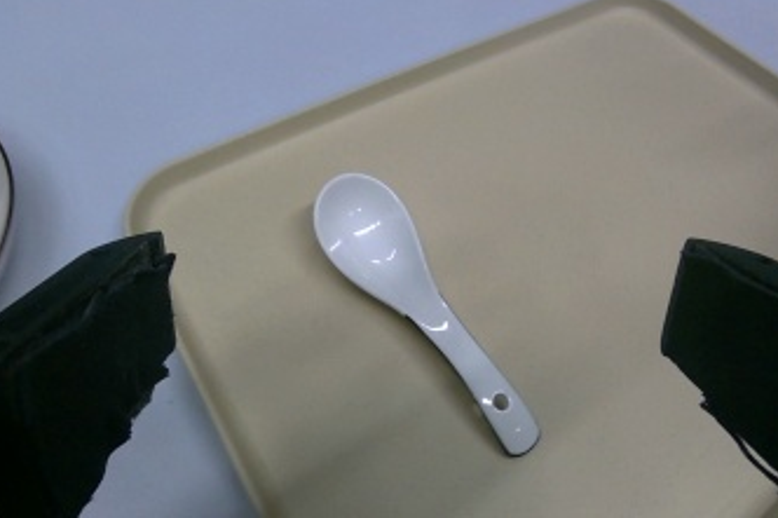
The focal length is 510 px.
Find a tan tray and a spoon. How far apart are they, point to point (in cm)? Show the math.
Tan tray: pixel (624, 132), depth ~ 29.6 cm
Spoon: pixel (418, 301), depth ~ 22.1 cm
Offset across the image ~ 15.5 cm
Depth offset = 29.6 - 22.1 = 7.5 cm
Total distance = sqrt(offset across the image**2 + depth offset**2) = sqrt(15.5**2 + 7.5**2) = 17.2 cm
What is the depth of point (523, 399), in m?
0.207
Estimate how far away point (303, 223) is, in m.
0.246
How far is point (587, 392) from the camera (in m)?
0.210
